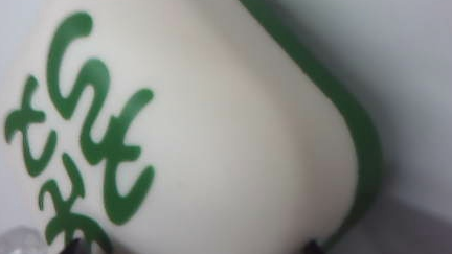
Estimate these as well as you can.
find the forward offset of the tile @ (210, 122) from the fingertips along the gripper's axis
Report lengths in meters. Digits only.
0.014
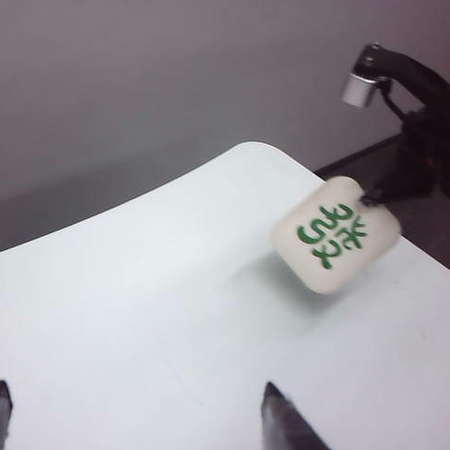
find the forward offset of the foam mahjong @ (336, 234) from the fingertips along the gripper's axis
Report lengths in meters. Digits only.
0.276
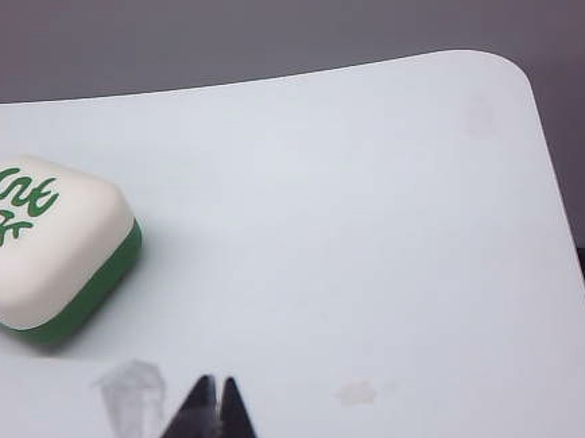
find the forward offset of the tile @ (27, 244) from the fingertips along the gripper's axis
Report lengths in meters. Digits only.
0.171
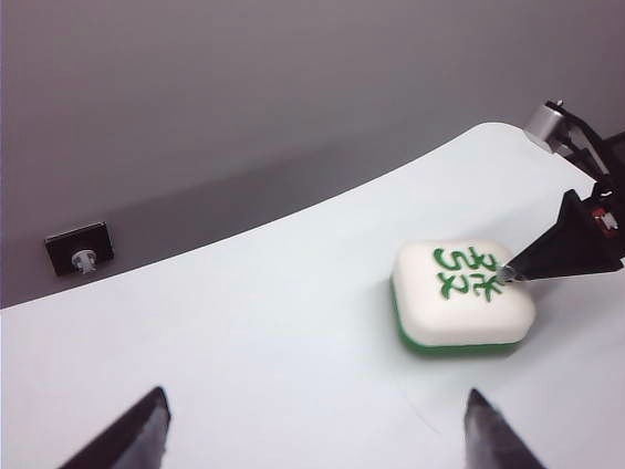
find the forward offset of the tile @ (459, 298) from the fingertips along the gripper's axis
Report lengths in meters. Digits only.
0.228
